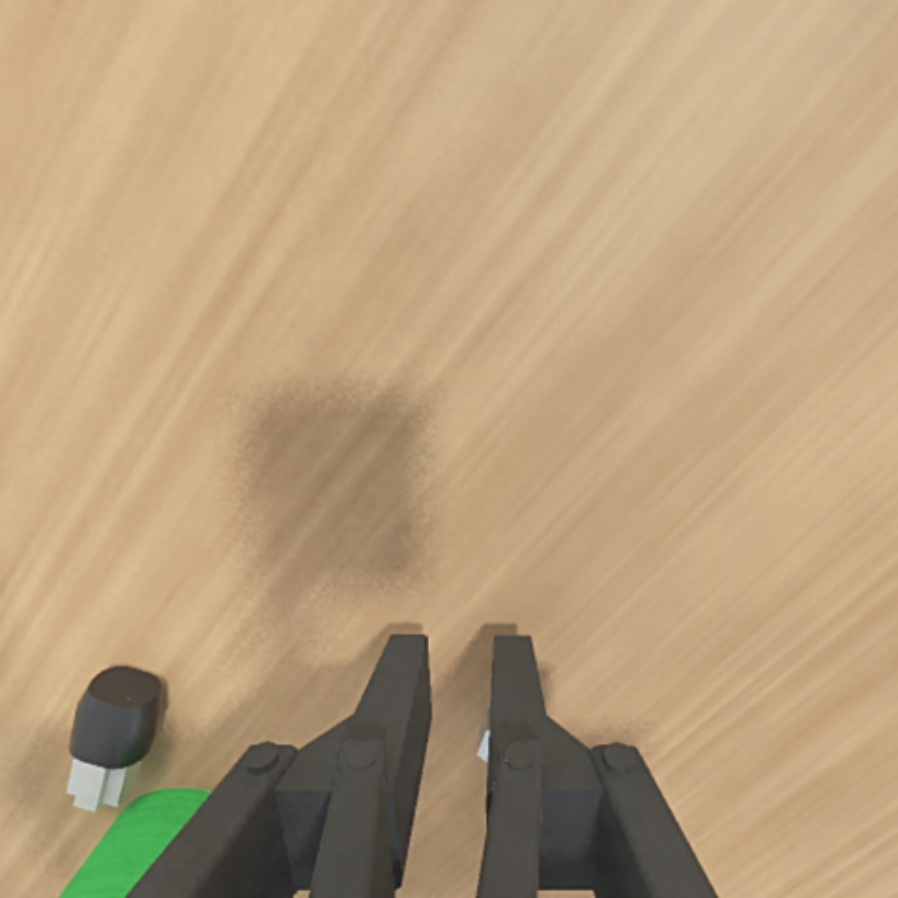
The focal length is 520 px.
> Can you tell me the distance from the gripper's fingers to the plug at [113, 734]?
Around 3.0 inches, I'd say.
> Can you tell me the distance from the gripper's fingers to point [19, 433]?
Around 4.0 inches, I'd say.
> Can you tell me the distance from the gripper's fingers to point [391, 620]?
Around 0.8 inches, I'd say.
